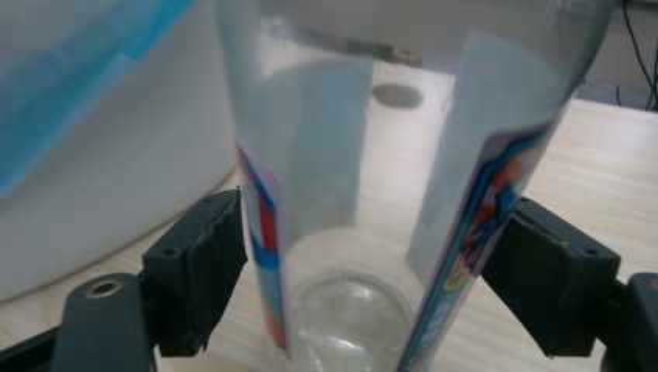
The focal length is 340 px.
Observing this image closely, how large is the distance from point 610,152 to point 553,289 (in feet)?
0.797

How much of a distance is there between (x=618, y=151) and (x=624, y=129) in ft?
0.141

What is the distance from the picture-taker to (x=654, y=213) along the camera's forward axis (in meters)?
0.200

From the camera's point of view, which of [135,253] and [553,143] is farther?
[553,143]

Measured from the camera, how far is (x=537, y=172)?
225 millimetres

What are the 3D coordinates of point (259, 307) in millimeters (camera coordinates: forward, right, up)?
(146, -30, -53)

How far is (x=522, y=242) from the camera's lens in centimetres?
7.9

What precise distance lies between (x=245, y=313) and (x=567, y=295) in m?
0.118

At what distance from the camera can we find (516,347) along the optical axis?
139 mm

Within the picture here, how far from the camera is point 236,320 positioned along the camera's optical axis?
142 mm

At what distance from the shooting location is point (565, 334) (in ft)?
0.233

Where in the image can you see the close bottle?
(371, 194)

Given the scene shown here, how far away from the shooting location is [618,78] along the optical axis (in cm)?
124.4

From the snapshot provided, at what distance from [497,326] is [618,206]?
12.7 cm

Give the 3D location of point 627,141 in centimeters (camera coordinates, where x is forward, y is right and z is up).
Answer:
(26.0, 23.2, 3.4)

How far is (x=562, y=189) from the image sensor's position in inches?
8.37

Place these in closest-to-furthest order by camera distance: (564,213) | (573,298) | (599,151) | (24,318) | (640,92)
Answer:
(573,298) < (24,318) < (564,213) < (599,151) < (640,92)

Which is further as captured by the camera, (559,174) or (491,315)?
(559,174)
